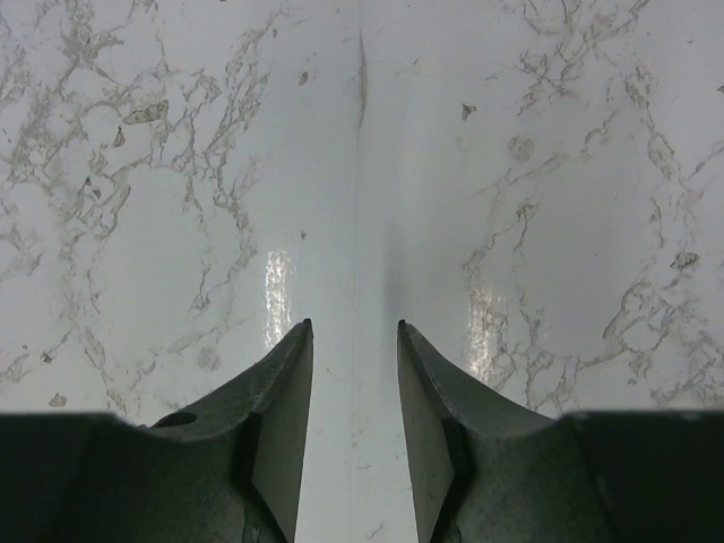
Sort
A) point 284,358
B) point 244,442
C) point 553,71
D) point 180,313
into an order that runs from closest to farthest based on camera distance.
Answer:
1. point 244,442
2. point 284,358
3. point 553,71
4. point 180,313

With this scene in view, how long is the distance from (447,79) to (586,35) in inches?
2.71

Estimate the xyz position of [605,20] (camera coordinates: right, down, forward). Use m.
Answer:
(0.118, -0.120, 0.209)

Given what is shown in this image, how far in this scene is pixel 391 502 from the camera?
0.232m

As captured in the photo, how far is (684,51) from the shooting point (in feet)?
0.678

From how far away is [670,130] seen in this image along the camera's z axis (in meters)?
0.209

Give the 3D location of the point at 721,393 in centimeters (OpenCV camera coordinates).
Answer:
(17.6, 5.9, 21.4)

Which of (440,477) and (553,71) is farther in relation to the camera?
(553,71)

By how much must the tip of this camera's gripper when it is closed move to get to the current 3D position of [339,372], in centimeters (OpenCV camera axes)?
(-0.9, 3.2, 8.2)

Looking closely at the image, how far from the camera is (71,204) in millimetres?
240

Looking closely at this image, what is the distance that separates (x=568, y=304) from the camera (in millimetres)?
218

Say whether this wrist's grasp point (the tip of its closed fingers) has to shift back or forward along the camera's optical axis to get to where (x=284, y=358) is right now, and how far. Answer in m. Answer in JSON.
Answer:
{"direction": "back", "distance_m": 0.039}

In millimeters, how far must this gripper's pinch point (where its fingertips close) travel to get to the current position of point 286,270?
92

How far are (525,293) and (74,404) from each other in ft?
0.830

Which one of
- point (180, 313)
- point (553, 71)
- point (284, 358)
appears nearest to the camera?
point (284, 358)

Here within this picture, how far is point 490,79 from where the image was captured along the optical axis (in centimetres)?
21.6

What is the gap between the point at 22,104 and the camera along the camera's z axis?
239mm

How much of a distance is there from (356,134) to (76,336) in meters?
0.190

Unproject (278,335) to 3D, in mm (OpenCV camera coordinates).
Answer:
(-43, 33, 233)

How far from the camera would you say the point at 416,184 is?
0.222m

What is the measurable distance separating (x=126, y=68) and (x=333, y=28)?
112 mm

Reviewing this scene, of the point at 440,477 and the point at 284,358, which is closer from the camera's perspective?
the point at 440,477

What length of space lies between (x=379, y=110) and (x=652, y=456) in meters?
0.212

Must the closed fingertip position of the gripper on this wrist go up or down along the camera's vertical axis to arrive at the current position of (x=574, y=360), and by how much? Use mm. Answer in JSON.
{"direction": "down", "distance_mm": 23}

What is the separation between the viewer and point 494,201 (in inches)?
8.61

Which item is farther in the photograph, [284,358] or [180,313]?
[180,313]

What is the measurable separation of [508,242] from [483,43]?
0.323 ft
